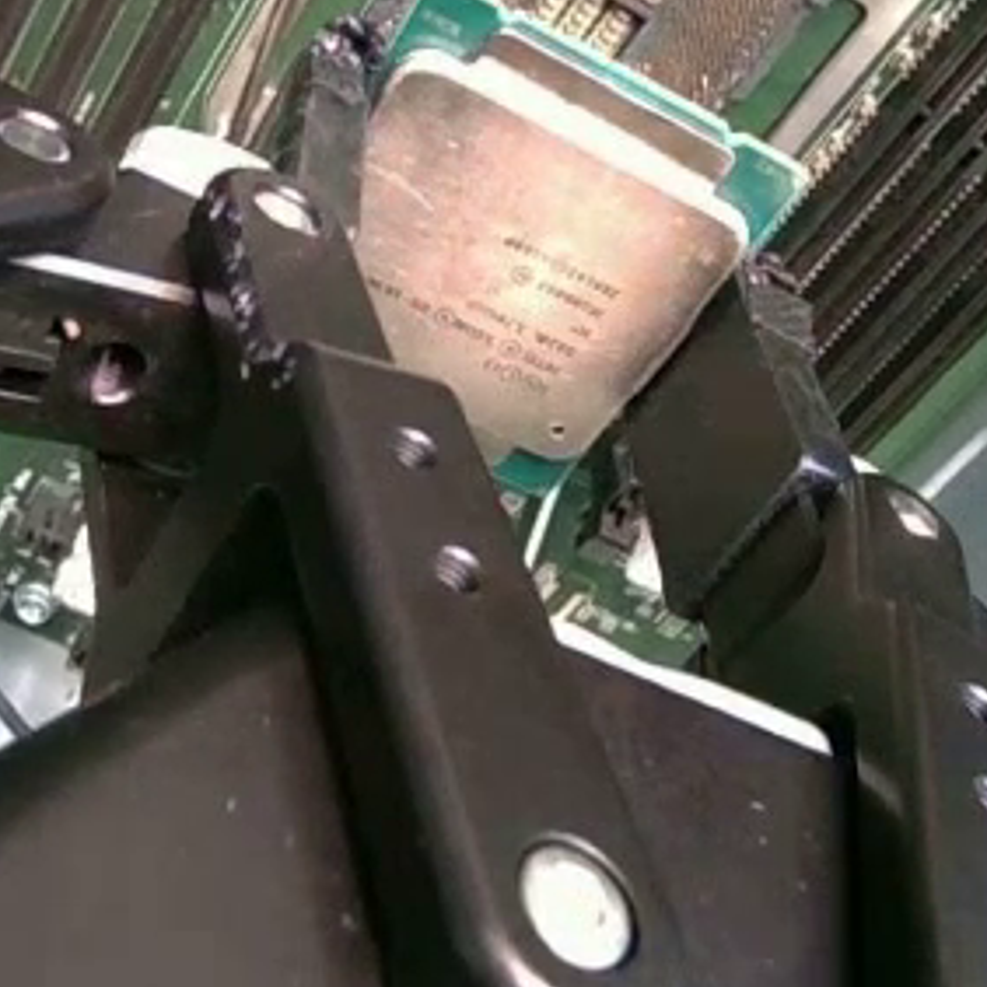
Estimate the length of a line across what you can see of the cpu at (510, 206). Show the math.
Real size: about 4.0 cm
Endpoints: (380, 98), (673, 341)
Apparent size = sqrt((673 - 380)^2 + (341 - 98)^2) = 381 px
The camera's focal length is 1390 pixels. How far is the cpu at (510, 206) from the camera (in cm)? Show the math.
Depth = focal length * real size / apparent size = 1390 * 4.0 / 381 = 14.6 cm
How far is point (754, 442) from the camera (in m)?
0.131
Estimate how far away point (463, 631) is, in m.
0.075
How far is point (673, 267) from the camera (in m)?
0.143
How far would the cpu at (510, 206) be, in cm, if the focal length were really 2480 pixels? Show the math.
Depth = focal length * real size / apparent size = 2480 * 4.0 / 381 = 26.0 cm
